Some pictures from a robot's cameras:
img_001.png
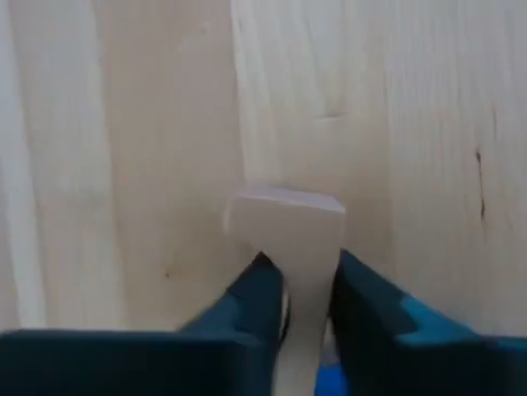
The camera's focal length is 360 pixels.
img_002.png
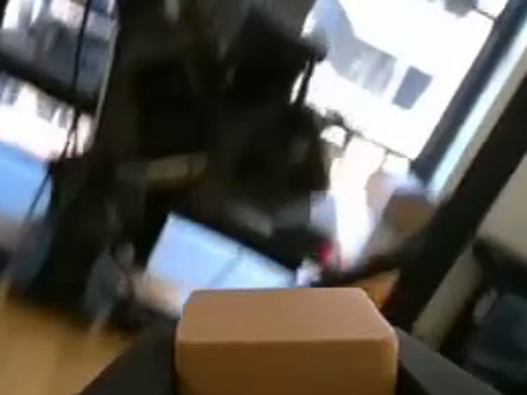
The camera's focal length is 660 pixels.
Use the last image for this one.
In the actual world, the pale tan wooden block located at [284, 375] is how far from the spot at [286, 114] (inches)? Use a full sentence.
The distance of the pale tan wooden block located at [284, 375] from the spot at [286, 114] is about 15.7 inches.

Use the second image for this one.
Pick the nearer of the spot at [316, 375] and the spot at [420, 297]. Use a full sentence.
When the spot at [316, 375] and the spot at [420, 297] are compared by distance to the camera, the closer is the spot at [316, 375].

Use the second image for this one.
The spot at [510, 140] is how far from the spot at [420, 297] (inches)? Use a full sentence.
The straight-line distance between the spot at [420, 297] and the spot at [510, 140] is 7.9 inches.

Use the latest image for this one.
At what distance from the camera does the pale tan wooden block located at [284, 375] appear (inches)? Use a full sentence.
Measured from the camera, the pale tan wooden block located at [284, 375] is 3.3 inches away.

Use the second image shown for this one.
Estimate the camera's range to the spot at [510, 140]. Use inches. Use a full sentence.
The camera depth at the spot at [510, 140] is 29.2 inches.

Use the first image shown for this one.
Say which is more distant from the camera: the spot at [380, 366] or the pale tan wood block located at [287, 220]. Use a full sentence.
Of the two, the spot at [380, 366] and the pale tan wood block located at [287, 220], the farther is the pale tan wood block located at [287, 220].

